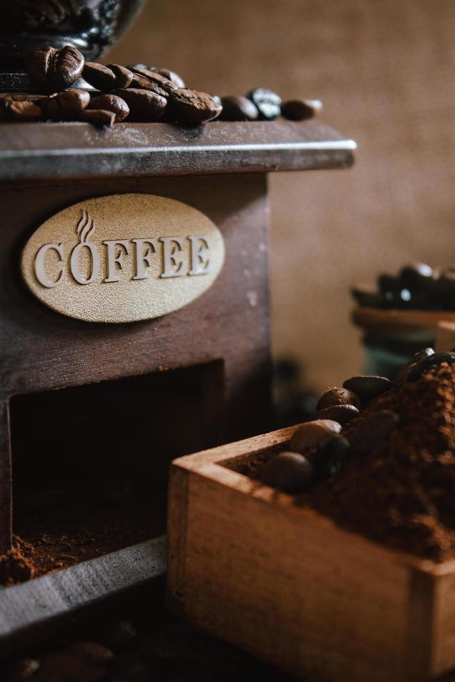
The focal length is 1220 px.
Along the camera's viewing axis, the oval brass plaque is 11 inches out.
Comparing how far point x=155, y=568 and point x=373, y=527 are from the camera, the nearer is point x=373, y=527.
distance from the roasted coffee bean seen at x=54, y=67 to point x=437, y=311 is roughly 6 inches
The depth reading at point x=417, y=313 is 14 inches.
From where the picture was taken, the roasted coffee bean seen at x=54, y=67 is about 10 inches away.
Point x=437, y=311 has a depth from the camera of 14 inches.
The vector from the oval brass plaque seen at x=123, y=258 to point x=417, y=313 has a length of 4 inches.
